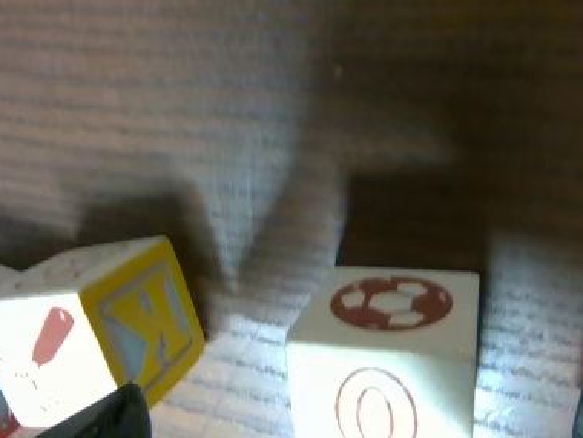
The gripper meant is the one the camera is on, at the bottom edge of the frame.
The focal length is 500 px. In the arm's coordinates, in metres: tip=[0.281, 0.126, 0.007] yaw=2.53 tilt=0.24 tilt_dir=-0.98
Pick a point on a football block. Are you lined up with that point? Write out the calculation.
Football block: at (384, 331)
Where the gripper would land: (353, 429)
Error right in the picture ≈ 0.006 m
Error up in the picture ≈ 0.024 m
Picture right, in the arm's axes = (cos(yaw), sin(yaw)) = (cos(2.53), sin(2.53)) = (-0.819, 0.574)
Picture up, in the arm's axes = (-sin(yaw), cos(yaw)) = (-0.574, -0.819)
Move = error right · picture right + error up · picture up = 0.006 · (-0.819, 0.574) + 0.024 · (-0.574, -0.819) = (-0.019, -0.016) m
Target = tip + move = (0.281, 0.126) + (-0.019, -0.016) = (0.262, 0.110) m
Distance to move = √((-0.019)² + (-0.016)²) = 0.025 m
Lined up (within 0.02 m)? 0.025 ≥ 0.02, so no
